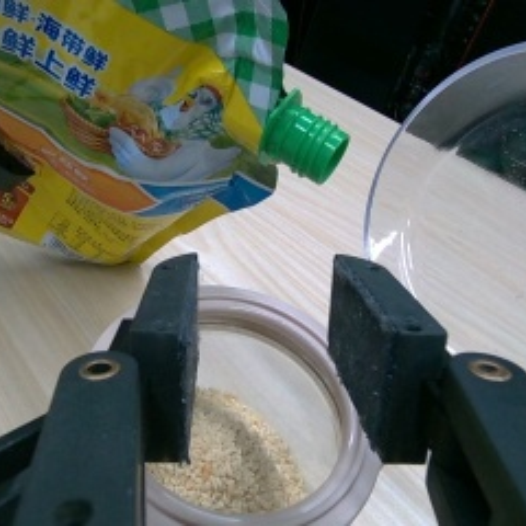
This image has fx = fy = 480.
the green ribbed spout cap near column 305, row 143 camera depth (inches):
5.0
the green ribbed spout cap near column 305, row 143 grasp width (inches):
0.6
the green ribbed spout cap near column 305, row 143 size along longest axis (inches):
0.9
